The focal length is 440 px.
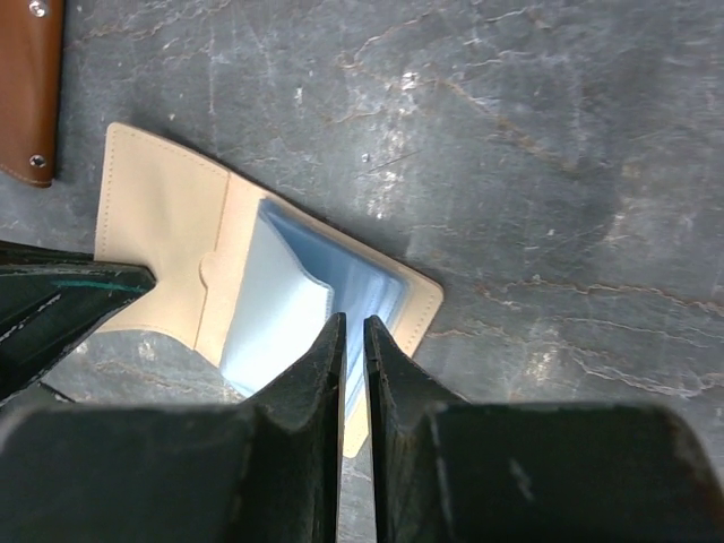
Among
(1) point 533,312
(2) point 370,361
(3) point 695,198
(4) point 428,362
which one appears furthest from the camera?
(4) point 428,362

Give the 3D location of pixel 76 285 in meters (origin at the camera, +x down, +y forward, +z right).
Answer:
(0.006, 0.195, -0.126)

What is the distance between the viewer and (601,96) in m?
0.125

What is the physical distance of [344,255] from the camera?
0.568 feet

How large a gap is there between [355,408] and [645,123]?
0.155 meters

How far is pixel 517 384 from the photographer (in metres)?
0.166

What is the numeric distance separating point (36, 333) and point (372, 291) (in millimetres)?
147

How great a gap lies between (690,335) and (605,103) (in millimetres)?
76

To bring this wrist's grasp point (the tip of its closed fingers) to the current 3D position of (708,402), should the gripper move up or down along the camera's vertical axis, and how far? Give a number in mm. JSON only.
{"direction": "down", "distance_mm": 24}

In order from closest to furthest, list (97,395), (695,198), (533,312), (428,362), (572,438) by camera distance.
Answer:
(572,438)
(695,198)
(533,312)
(428,362)
(97,395)

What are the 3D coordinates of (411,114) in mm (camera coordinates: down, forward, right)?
(-53, 149, 17)

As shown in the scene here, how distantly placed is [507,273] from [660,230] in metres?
0.046

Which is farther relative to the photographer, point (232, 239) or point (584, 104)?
point (232, 239)

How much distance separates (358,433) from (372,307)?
0.229 ft

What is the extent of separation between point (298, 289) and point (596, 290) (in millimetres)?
112

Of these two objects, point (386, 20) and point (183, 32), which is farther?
point (183, 32)

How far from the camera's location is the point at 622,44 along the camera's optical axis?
11.9cm

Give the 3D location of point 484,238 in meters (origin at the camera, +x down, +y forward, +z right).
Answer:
(-0.012, 0.153, 0.043)

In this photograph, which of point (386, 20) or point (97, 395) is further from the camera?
point (97, 395)

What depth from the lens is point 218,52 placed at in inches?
6.74

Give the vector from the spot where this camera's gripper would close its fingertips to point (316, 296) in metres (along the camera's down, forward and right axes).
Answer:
(-0.008, 0.035, -0.016)

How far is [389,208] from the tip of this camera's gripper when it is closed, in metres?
0.046

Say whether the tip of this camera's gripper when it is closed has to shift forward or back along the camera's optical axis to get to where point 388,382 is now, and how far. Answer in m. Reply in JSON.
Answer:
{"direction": "back", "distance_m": 0.060}

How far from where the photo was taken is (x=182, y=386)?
25.4 centimetres

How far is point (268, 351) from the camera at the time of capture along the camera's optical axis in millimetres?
206

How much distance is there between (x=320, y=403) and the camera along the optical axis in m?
0.079

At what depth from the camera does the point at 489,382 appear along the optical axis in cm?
17.1
